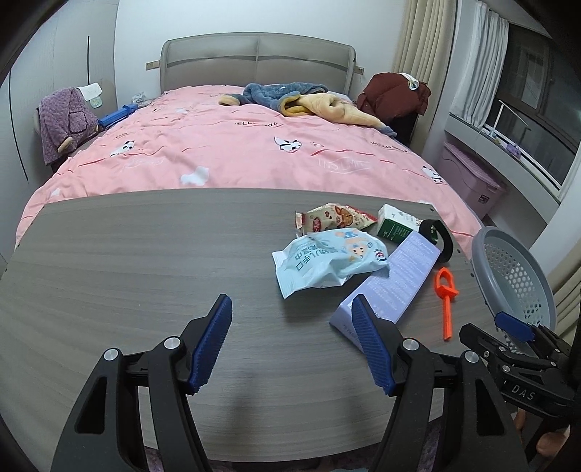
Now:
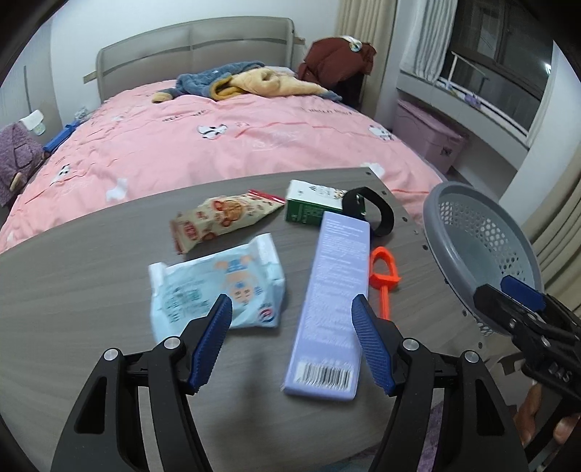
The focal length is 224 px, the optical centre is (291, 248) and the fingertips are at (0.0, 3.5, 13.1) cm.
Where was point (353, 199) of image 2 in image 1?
[427, 227]
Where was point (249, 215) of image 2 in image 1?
[356, 224]
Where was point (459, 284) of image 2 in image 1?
[496, 307]
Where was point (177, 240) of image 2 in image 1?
[303, 230]
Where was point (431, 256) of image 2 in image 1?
[476, 282]
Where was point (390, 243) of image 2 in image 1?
[449, 267]
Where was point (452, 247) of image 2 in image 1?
[493, 279]
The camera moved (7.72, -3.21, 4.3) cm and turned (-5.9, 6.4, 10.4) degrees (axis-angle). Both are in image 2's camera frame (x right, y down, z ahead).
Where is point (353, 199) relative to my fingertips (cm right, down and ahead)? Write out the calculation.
Same point in image 1: (427, 227)
Lens distortion: too large to triangulate
Estimated depth ≈ 21.5 cm
Right of the camera ≈ 6.2 cm
Down from the camera ≈ -4.9 cm
Offset = (right, down, depth) - fingertips = (6.2, -4.9, 21.5) - (0.0, 3.5, 13.1) = (6.2, -8.4, 8.4) cm
Between the fingers? no
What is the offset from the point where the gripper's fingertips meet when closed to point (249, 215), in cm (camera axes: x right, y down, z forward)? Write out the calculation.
Same point in image 1: (356, 224)
Lens distortion: small
With the camera's turn undone = (356, 224) rotated by (5.9, -6.4, -10.4) degrees = (323, 192)
Shift in x = 323 - 249 = 74 px
Pixels from centre = 323 - 291 = 32 px
Depth = (focal length × move right - pixels from centre × move ahead) / shift = (224 × 7.72 - 32 × 4.3) / 74 = (1729.28 - 137.6) / 74 = 1591.68 / 74 = 21.5 cm
Right of the camera = (x - centre x) × depth / focal length = (249 - 291) × 21.5 / 224 = -4.0 cm
Down from the camera = (y - centre y) × depth / focal length = (215 - 248) × 21.5 / 224 = -3.2 cm
Offset = (right, down, depth) - fingertips = (-4.0, -3.2, 21.5) - (0.0, 3.5, 13.1) = (-4.0, -6.7, 8.4) cm
Between the fingers? no
